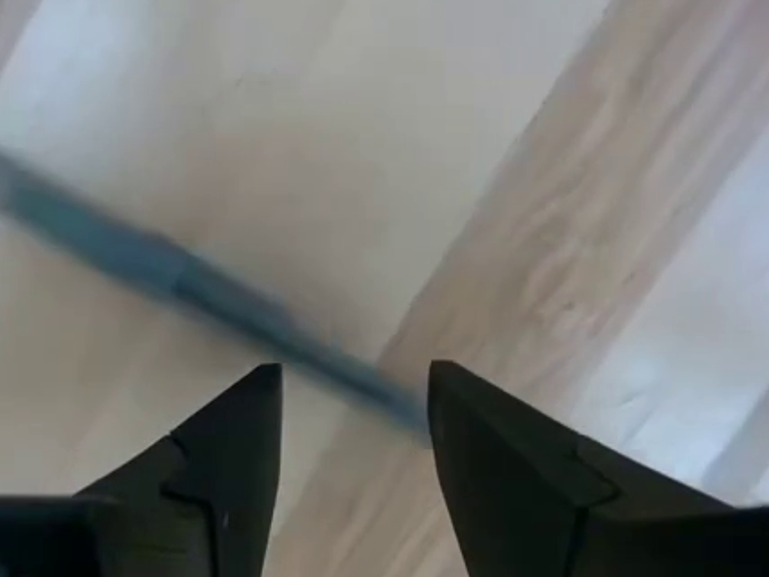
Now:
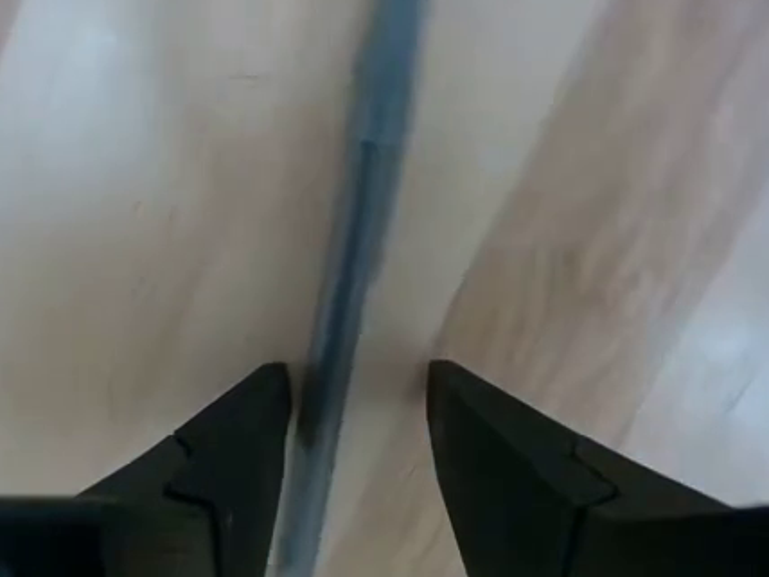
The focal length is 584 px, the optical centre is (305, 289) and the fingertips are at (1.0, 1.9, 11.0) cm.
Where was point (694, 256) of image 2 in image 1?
[617, 294]
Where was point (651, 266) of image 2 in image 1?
[583, 298]
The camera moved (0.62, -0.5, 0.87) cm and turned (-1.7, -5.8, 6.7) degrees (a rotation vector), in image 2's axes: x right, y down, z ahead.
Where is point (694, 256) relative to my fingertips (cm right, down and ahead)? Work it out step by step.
In image 1: (617, 294)
Lens distortion: small
With the camera's turn undone = (617, 294) rotated by (1.7, 5.8, -6.7) degrees = (695, 234)
Shift in y = 234 − 256 = -22 px
Pixels from centre = 234 − 289 = -55 px
Depth = (focal length × move down − pixels from centre × move ahead) ÷ shift = (584 × (-0.5) − (-55) × 0.87) ÷ (-22) = (-292 − (-47.85)) ÷ (-22) = -244.15 ÷ (-22) = 11.1 cm
Right of the camera = (x − centre x) × depth ÷ focal length = (694 − 305) × 11.1 ÷ 584 = 7.4 cm
Down from the camera = (y − centre y) × depth ÷ focal length = (256 − 289) × 11.1 ÷ 584 = -0.6 cm
Offset = (right, down, depth) − fingertips = (7.4, -0.6, 11.1) − (1.0, 1.9, 11.0) = (6.4, -2.5, 0.1) cm
Between the fingers? no
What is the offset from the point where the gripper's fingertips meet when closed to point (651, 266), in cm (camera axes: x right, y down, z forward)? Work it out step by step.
In image 1: (583, 298)
Lens distortion: small
With the camera's turn undone = (583, 298) rotated by (1.7, 5.8, -6.7) degrees = (658, 243)
Shift in y = 243 − 266 = -23 px
Pixels from centre = 243 − 289 = -46 px
Depth = (focal length × move down − pixels from centre × move ahead) ÷ shift = (584 × (-0.5) − (-46) × 0.87) ÷ (-23) = (-292 − (-40.02)) ÷ (-23) = -251.98 ÷ (-23) = 11.0 cm
Right of the camera = (x − centre x) × depth ÷ focal length = (651 − 305) × 11.0 ÷ 584 = 6.5 cm
Down from the camera = (y − centre y) × depth ÷ focal length = (266 − 289) × 11.0 ÷ 584 = -0.4 cm
Offset = (right, down, depth) − fingertips = (6.5, -0.4, 11.0) − (1.0, 1.9, 11.0) = (5.5, -2.3, 0.0) cm
Between the fingers? no
